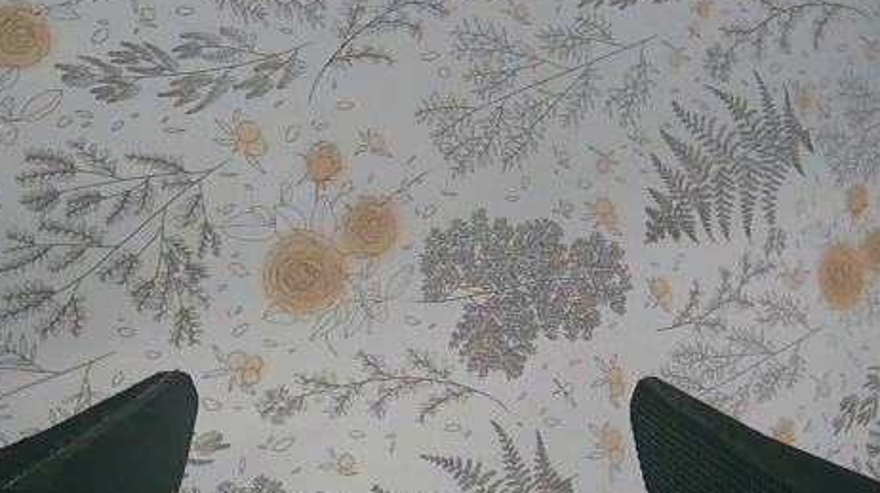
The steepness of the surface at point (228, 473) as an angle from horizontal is 0°.
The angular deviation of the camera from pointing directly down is 25°.
